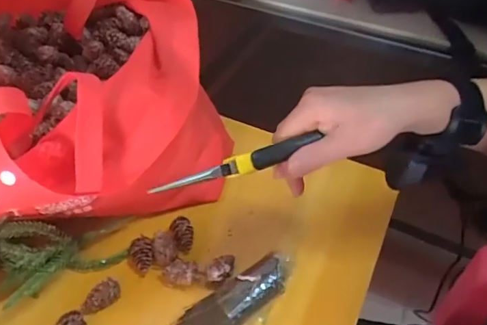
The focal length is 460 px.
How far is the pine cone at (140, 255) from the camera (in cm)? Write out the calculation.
Opposite edges: (140, 235), (142, 276)
True span ≈ 4.0 cm
Span in the image = √((142 − 140)² + (276 − 235)²) = 41 px
Distance from the camera = focal length × true span ÷ span in the image = 460 × 4.0 ÷ 41 = 44.9 cm
